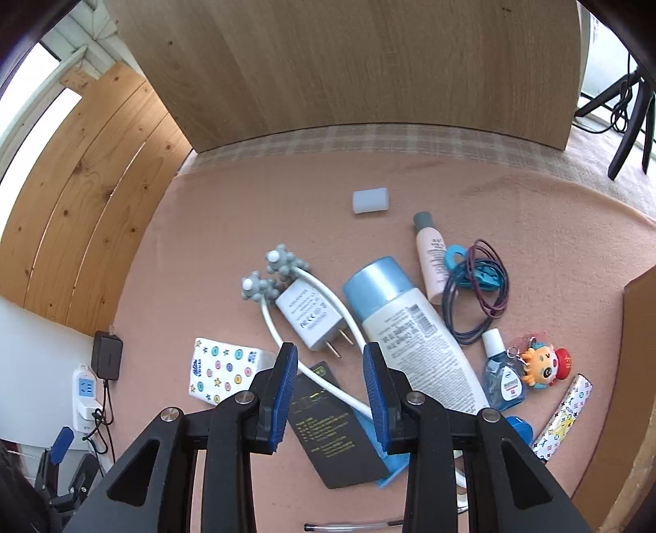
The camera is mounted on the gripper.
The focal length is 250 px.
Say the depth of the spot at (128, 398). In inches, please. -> 9.4
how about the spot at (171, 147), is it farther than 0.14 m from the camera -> yes
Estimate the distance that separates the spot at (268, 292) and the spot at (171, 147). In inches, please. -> 15.3
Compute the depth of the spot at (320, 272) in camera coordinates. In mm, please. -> 198
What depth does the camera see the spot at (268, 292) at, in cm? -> 18.3
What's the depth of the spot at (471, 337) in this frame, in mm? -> 144
